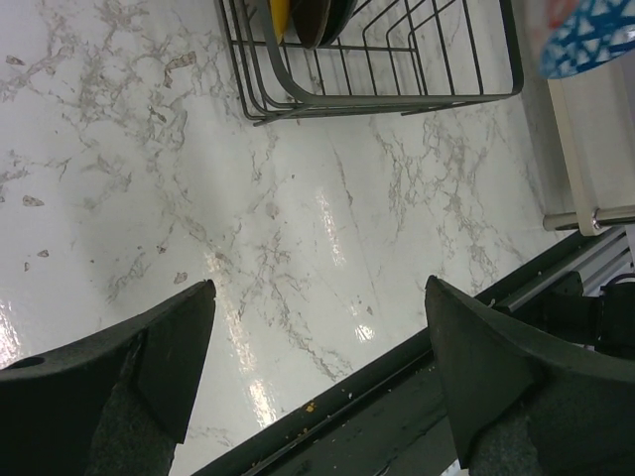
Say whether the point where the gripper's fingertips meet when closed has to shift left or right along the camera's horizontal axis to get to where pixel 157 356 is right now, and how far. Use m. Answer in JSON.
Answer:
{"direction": "left", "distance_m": 0.040}

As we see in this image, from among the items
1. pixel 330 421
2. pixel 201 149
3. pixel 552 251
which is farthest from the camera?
pixel 552 251

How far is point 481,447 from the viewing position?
96 millimetres

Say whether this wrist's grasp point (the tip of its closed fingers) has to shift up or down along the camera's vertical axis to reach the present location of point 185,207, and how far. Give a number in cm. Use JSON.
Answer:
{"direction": "up", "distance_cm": 4.3}

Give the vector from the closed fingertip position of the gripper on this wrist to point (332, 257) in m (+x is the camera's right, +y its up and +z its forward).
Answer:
(0.010, 0.002, 0.212)

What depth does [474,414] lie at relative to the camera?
10.1cm

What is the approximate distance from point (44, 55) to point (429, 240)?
0.369 metres

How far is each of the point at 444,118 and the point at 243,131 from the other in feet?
0.831

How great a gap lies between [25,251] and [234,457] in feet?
0.689

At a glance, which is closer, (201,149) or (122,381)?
(122,381)

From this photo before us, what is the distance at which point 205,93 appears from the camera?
0.308 m

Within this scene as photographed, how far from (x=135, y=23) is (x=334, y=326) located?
29.1cm

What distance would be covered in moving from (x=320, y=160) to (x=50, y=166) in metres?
0.209

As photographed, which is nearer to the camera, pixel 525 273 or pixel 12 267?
pixel 12 267

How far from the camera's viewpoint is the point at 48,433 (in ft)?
0.201

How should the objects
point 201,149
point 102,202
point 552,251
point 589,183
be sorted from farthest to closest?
point 552,251 → point 589,183 → point 201,149 → point 102,202

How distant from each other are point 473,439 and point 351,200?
29.1cm

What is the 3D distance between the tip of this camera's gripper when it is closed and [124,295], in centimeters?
18.2

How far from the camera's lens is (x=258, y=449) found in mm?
313

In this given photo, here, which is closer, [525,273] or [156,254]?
[156,254]

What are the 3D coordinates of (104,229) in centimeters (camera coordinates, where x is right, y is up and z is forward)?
(-14.9, 0.7, 26.4)

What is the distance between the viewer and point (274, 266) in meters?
0.329

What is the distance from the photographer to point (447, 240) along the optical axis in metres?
0.445

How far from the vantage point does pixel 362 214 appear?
1.256ft

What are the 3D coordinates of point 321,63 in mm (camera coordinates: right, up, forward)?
(-1, 168, 369)

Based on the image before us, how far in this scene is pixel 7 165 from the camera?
23.8 cm

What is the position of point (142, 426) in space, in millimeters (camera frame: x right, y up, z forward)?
(-43, -44, 90)
